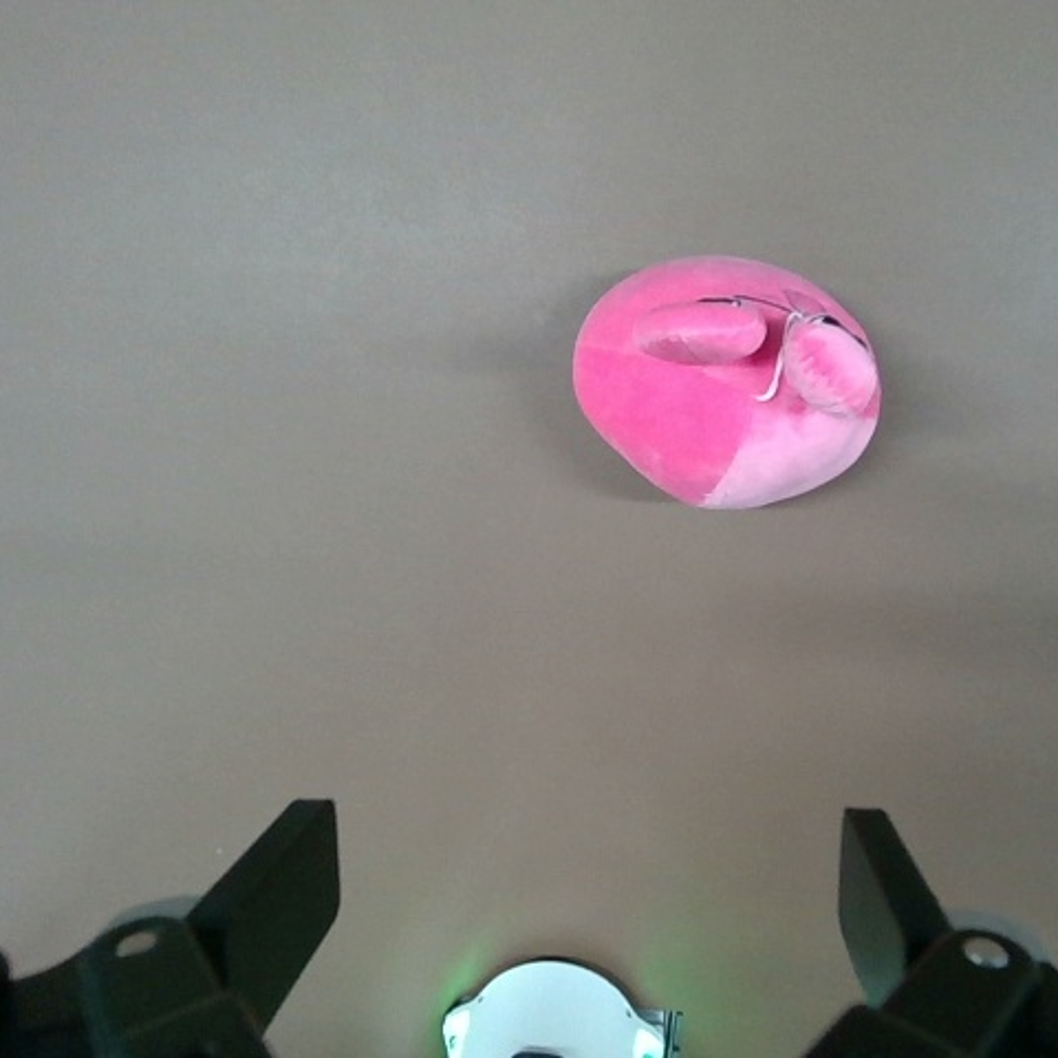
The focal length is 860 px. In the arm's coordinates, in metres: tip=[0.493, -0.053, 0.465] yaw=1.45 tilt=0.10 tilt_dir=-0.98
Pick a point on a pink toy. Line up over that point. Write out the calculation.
Pink toy: at (702, 408)
Going straight down, the gripper lands at: (676, 528)
Error right in the image ≈ 0.021 m
Error up in the image ≈ 0.084 m
Image right, in the arm's axes = (cos(yaw), sin(yaw)) = (cos(1.45), sin(1.45)) = (0.121, 0.993)
Image up, in the arm's axes = (-sin(yaw), cos(yaw)) = (-0.993, 0.121)
Move = error right × image right + error up × image up = 0.021 × (0.121, 0.993) + 0.084 × (-0.993, 0.121) = (-0.081, 0.031) m
Target = tip + move = (0.493, -0.053) + (-0.081, 0.031) = (0.412, -0.022) m
Length of the move = √((-0.081)² + 0.031²) = 0.087 m
Lined up already (within 0.02 m)? 0.087 ≥ 0.02, so no
